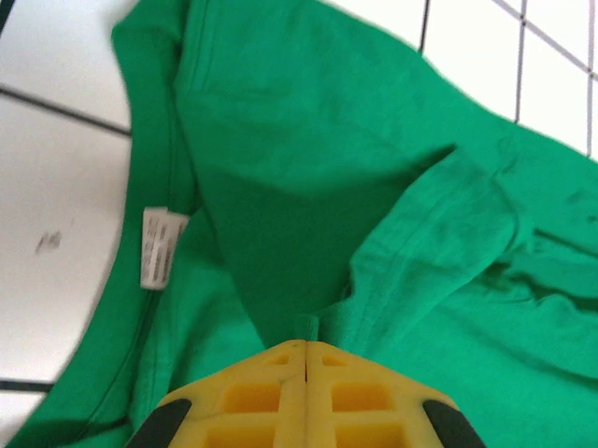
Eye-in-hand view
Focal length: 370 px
**Tell me how far it is between the white label at pixel (161, 247) and point (40, 414). Measure in inches. No need to be exact. Reply in plain English.**
Going straight from the white label at pixel (161, 247) to point (40, 414) covers 3 in.

**Is distance camera to point (55, 72) smaller than 10 in? Return a boolean.**
True

**Using depth, how far is the white tiled table at pixel (56, 187) from the green t-shirt at pixel (308, 177) in inches? No need to be exact. Reply in plain English.**
The white tiled table at pixel (56, 187) and the green t-shirt at pixel (308, 177) sit about 4 in from each other.

**how far is point (177, 152) from point (428, 408) in real life
Measure in inches. No need to be exact. Reply in plain English.**
The distance from point (428, 408) to point (177, 152) is 5 in.

